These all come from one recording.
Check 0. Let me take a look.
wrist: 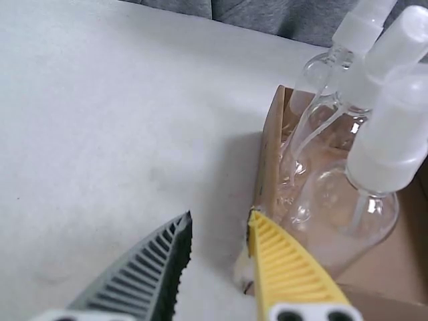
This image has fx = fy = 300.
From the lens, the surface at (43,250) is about 17.3 cm away.
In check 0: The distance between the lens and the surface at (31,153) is 20.6 cm.
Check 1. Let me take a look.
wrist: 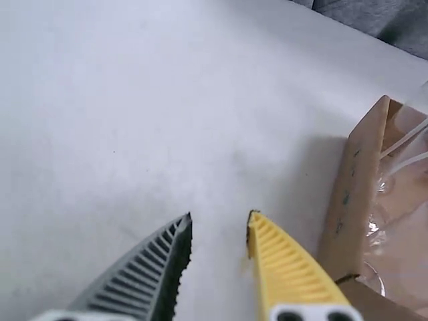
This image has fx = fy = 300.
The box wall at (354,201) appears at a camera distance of 16.8 cm.
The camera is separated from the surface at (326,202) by 21.1 cm.
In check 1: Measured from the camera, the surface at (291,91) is 24.5 cm away.
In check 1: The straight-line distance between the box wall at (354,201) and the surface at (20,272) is 17.6 cm.
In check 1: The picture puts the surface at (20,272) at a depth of 14.7 cm.
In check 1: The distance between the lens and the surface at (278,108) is 23.6 cm.
